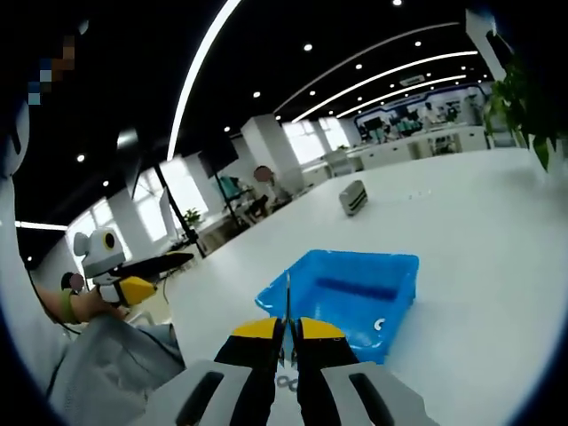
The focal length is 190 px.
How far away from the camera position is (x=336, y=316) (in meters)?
0.204

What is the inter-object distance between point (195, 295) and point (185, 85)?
90.05 inches

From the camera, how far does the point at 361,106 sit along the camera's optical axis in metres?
4.530

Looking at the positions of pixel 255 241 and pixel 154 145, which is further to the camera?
pixel 154 145

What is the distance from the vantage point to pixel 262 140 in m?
3.731

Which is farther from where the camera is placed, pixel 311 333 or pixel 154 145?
pixel 154 145

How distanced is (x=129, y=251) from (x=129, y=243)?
0.175m

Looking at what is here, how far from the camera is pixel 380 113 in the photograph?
13.432 ft

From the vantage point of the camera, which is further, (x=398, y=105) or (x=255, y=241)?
(x=398, y=105)

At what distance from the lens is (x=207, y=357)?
21.0 centimetres

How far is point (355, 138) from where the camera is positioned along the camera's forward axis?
16.828ft

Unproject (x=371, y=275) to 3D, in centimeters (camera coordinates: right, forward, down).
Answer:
(10.4, 20.9, 5.8)

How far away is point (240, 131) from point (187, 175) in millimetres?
1792

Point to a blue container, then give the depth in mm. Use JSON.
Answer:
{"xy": [346, 287], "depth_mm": 240}

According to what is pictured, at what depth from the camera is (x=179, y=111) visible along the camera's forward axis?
193.2 centimetres

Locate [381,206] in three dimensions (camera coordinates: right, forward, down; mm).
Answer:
(253, 454, -59)

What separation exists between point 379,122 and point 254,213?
4317mm

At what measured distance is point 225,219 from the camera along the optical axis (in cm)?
208.2

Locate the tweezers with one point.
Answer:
(288, 303)
